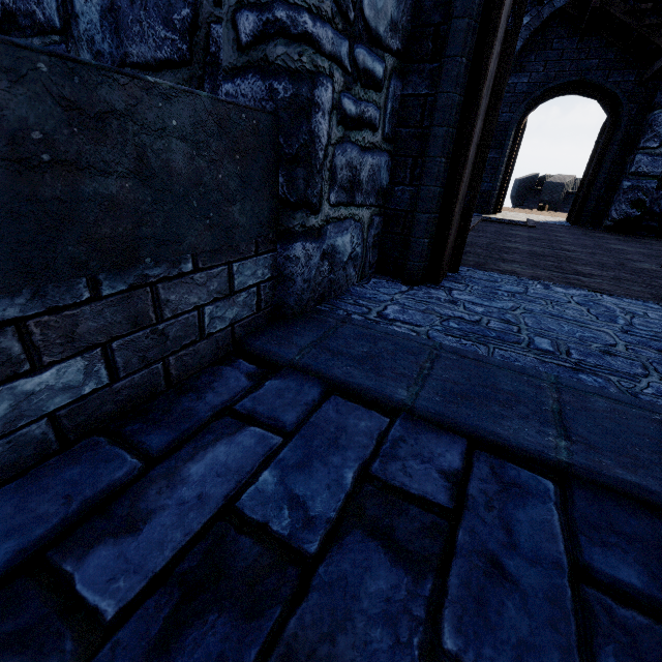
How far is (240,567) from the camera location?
799 millimetres

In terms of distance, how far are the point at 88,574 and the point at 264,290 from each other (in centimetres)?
127

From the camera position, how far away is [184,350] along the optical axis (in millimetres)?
1370

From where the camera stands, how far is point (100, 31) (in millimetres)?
2006

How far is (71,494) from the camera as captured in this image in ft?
2.93

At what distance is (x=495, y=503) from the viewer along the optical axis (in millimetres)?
988

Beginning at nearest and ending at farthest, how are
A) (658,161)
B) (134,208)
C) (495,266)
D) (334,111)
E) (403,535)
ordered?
(403,535) < (134,208) < (334,111) < (495,266) < (658,161)

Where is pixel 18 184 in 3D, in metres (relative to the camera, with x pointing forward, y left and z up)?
(0.77, 0.73, 0.34)

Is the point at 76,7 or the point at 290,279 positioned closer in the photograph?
the point at 290,279

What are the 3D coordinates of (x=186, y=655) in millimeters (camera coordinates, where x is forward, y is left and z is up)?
(647, 282, -634)

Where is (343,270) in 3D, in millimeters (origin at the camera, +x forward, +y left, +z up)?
(2311, -90, 422)

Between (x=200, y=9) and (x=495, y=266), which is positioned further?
(x=495, y=266)

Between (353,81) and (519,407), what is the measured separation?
1.79 meters

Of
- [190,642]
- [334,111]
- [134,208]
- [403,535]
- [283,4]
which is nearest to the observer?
[190,642]

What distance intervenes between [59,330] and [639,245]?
783 cm

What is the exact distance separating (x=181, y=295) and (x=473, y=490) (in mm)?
1225

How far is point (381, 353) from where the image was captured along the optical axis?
1634mm

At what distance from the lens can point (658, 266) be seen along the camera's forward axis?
4.18 metres

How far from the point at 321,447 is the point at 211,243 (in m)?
0.90

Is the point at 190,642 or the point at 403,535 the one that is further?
the point at 403,535

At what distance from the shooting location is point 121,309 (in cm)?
108

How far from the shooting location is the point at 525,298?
8.66 feet

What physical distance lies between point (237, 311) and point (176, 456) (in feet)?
2.40
